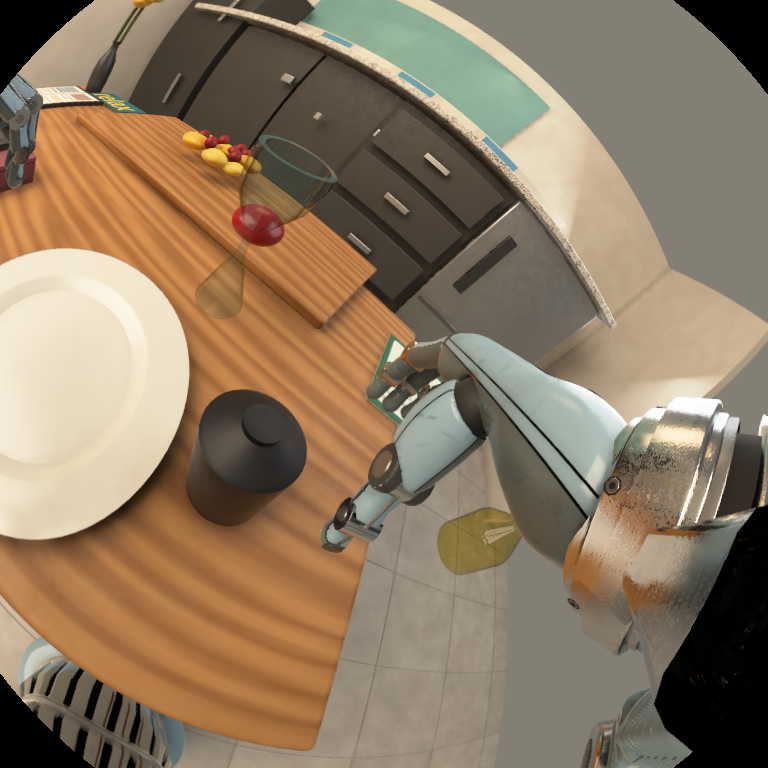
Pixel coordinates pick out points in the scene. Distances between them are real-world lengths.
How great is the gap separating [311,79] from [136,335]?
2.135 metres

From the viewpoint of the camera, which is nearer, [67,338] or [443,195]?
[67,338]

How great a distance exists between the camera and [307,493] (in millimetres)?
378

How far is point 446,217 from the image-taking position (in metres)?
1.566

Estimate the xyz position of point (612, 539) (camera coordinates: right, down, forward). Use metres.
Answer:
(0.040, 0.027, 0.034)

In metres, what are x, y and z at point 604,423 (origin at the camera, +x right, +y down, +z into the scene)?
(0.052, 0.009, 0.055)

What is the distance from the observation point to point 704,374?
1108 mm

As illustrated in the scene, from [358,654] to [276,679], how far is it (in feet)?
3.410

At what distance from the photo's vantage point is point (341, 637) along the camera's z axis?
268 millimetres

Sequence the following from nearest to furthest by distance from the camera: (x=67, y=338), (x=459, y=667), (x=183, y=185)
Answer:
(x=67, y=338), (x=183, y=185), (x=459, y=667)

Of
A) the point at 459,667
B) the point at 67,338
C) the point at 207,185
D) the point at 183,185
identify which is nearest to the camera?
the point at 67,338

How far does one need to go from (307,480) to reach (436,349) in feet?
1.017

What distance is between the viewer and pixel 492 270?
5.567 ft

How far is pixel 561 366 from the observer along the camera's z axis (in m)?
2.532

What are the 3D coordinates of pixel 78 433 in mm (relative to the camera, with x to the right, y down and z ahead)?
(-332, 54, 185)

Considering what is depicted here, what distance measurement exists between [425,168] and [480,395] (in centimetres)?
181.7

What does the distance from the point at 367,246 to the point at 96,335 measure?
1682mm

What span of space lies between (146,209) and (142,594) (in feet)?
2.336

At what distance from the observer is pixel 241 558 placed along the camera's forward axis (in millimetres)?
260

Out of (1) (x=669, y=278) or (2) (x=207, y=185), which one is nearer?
(2) (x=207, y=185)

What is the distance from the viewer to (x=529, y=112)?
1406 mm

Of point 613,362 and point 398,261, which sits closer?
point 398,261

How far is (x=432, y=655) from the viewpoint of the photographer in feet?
3.322
